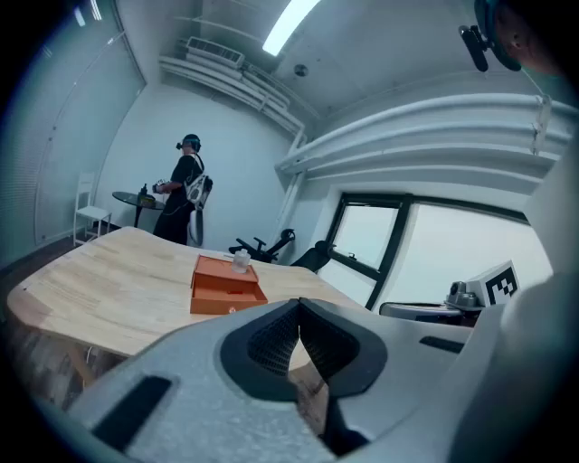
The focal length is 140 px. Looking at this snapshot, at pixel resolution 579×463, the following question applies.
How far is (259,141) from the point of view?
214.1 cm

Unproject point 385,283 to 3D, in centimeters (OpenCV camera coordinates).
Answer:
(88.8, 49.9, 112.7)

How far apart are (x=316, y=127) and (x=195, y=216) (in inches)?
104.60

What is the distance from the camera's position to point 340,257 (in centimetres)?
167.4

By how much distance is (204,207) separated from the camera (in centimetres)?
192.8

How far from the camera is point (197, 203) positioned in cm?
128.4

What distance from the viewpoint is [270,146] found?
2270 millimetres

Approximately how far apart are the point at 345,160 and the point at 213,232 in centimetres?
221.8

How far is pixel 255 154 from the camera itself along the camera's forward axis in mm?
2165

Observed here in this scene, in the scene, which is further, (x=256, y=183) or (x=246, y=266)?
(x=256, y=183)

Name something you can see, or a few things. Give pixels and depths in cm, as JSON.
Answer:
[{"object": "box", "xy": [226, 286], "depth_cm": 45.8}, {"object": "person", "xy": [185, 201], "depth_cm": 119.8}]

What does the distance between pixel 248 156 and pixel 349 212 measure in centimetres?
187.5

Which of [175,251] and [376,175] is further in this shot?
[376,175]

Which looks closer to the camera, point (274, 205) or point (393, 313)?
point (393, 313)

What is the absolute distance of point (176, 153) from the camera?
4.893 feet

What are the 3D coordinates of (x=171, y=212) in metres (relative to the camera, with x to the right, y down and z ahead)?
(-1.243, -0.201, 1.120)

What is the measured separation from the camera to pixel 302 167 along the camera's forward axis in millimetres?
2032

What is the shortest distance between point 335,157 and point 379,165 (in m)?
0.509
